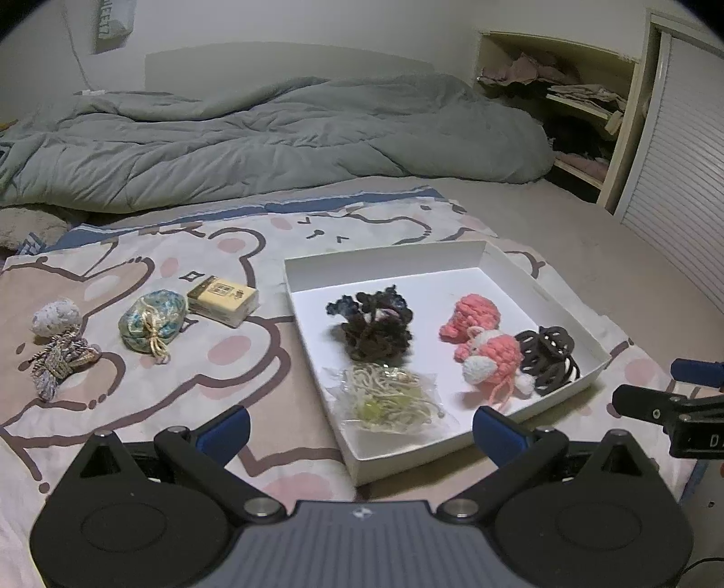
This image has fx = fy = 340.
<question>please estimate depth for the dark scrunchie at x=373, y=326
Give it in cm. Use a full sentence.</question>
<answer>Looking through the camera, the dark scrunchie at x=373, y=326 is about 31.2 centimetres away.</answer>
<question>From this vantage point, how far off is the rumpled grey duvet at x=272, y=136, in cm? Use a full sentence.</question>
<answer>The rumpled grey duvet at x=272, y=136 appears at a camera distance of 73.0 centimetres.</answer>
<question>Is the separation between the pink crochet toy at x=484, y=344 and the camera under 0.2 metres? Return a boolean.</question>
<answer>false</answer>
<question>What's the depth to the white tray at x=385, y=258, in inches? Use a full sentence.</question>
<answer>Seen from the camera, the white tray at x=385, y=258 lies at a depth of 17.3 inches.</answer>
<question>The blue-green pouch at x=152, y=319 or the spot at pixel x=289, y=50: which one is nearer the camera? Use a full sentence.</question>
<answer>Between the blue-green pouch at x=152, y=319 and the spot at pixel x=289, y=50, the one more in the foreground is the blue-green pouch at x=152, y=319.</answer>
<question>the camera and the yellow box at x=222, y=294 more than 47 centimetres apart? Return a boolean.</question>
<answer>false</answer>
